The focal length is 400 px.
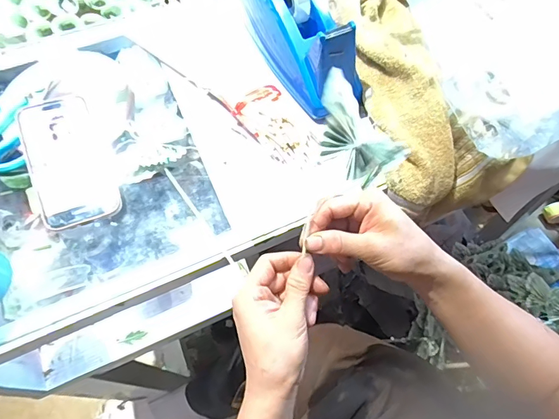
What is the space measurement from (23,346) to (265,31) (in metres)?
0.42

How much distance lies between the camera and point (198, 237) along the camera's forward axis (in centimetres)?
42.2

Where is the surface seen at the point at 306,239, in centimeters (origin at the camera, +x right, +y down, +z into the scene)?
(2.3, 2.5, 33.6)

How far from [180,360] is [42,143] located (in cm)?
73.0

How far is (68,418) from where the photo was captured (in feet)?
3.48

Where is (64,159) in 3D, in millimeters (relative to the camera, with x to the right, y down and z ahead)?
(-226, -53, 444)

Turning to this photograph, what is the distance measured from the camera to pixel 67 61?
53.2 cm

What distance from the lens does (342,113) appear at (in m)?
0.33

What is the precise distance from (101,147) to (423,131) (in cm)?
35.3

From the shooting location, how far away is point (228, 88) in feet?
1.66

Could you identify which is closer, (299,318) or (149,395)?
(299,318)

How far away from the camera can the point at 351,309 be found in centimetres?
105.3

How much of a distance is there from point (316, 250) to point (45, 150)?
12.26 inches

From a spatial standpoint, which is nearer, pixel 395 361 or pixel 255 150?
pixel 255 150

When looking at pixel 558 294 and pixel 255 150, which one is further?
pixel 558 294

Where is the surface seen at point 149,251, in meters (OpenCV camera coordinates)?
(-0.131, 0.043, 0.418)

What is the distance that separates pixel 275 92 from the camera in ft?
1.58

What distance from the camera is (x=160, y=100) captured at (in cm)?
50.6

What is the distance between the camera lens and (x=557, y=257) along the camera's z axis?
1122 mm

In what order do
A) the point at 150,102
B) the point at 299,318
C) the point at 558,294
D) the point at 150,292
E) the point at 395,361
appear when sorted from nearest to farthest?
the point at 299,318 → the point at 150,292 → the point at 150,102 → the point at 395,361 → the point at 558,294

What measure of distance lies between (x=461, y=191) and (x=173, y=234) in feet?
1.06

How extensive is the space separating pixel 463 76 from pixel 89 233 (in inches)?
22.11

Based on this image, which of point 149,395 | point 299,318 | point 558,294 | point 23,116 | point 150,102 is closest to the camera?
point 299,318
